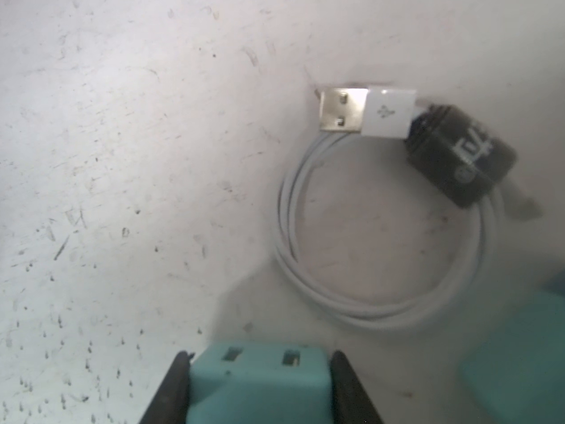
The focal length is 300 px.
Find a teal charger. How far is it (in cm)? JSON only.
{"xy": [260, 413], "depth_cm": 7.4}
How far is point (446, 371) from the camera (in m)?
0.090
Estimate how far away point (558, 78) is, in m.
0.090
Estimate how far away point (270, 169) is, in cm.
10.9
